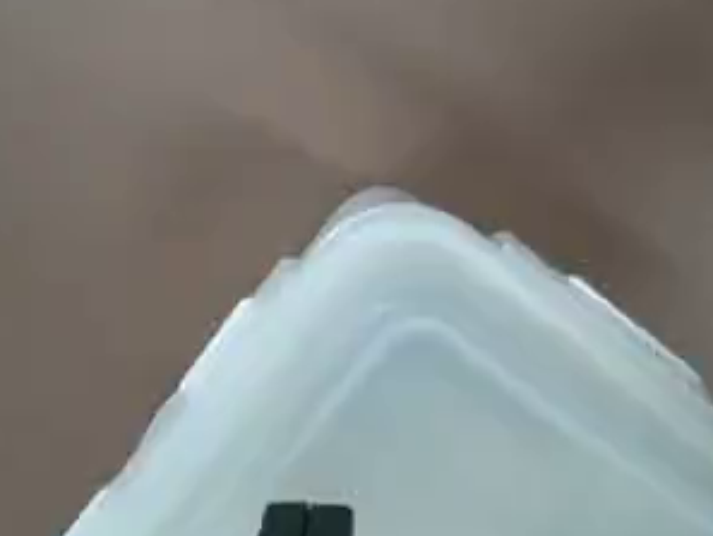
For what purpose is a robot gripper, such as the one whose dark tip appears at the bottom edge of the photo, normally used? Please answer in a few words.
Grasping and holding objects
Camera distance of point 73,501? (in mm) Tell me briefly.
Its depth is about 303 millimeters.
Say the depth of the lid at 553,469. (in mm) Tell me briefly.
Its depth is about 159 millimeters.
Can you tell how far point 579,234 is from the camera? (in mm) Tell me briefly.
Roughly 288 millimeters from the viewpoint.
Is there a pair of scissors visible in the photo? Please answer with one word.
No
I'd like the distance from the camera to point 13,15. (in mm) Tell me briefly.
It's 273 millimeters away.
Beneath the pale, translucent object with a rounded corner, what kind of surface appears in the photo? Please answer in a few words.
A plain brown surface
